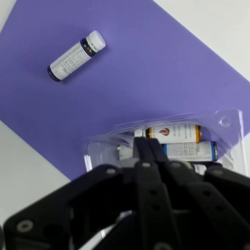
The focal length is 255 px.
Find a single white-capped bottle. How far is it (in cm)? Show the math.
Pixel: (72, 60)
Opposite edges: (50, 76), (101, 37)
Apparent size = sqrt((101 - 50)^2 + (76 - 37)^2) = 64 px
Actual size: about 8.1 cm
Depth = focal length * actual size / apparent size = 255 * 8.1 / 64 = 32.3 cm
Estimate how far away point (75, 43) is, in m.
0.327
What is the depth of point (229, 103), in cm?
30.0
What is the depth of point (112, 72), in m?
0.326
